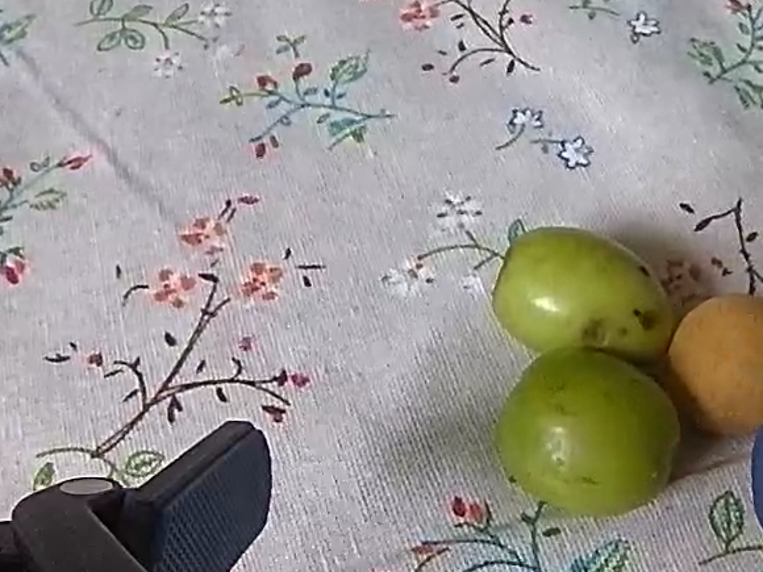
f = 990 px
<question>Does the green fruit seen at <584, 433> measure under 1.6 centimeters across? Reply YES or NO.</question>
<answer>NO</answer>
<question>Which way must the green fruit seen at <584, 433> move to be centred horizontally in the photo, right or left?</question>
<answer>left</answer>
